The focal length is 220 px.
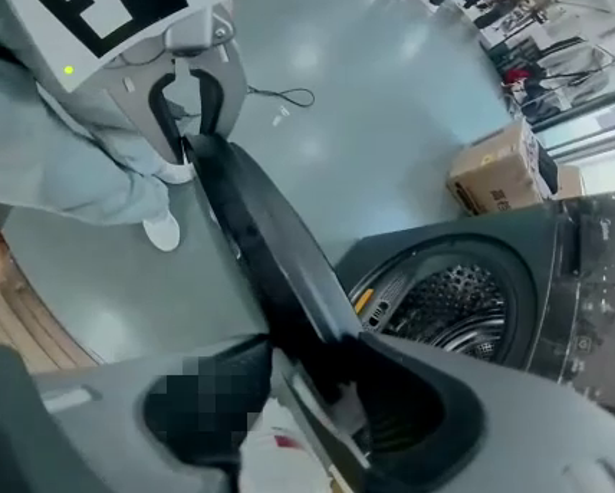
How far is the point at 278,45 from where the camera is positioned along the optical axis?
86.1 centimetres

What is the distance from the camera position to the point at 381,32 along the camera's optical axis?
1146mm

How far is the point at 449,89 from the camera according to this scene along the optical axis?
1357 millimetres

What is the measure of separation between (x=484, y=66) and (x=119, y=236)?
13.230 feet

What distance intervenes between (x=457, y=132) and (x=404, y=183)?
837 millimetres

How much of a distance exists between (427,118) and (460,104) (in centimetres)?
64.6

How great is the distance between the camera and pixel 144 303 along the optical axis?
0.663 meters

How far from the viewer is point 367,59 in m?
1.060

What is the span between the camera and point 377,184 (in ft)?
3.325

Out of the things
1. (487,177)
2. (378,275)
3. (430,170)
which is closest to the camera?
(378,275)

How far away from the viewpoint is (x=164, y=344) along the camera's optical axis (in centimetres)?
68.0

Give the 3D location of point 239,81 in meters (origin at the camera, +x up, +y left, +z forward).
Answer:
(0.126, 0.053, 0.136)

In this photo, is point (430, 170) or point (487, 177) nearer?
point (487, 177)

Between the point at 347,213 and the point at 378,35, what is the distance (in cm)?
145.3

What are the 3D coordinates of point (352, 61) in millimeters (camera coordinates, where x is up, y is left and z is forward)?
(1107, -271, 1020)

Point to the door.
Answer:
(269, 247)

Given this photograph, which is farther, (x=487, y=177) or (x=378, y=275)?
(x=487, y=177)

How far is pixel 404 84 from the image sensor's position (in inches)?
45.57
